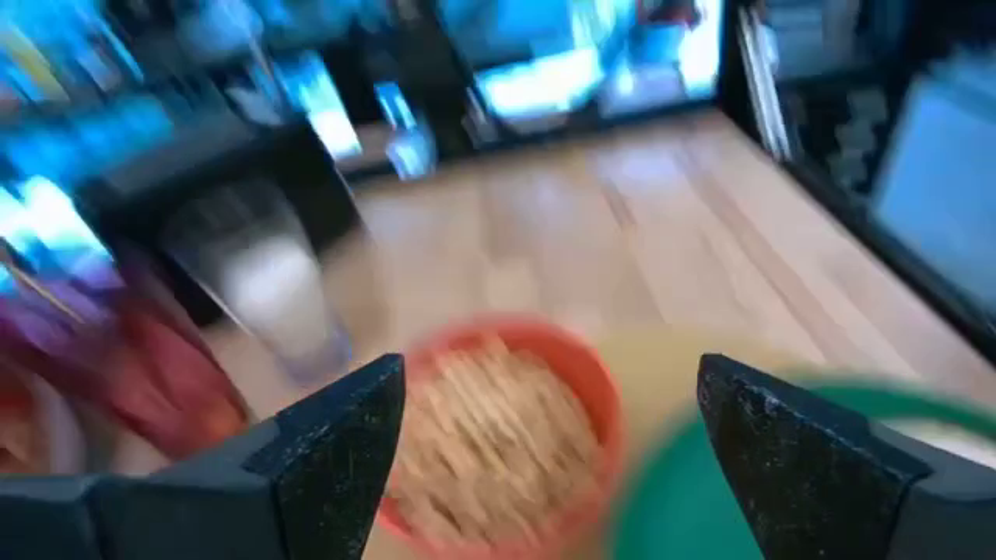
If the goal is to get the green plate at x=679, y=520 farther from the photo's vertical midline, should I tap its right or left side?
left
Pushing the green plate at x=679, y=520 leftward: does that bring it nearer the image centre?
yes
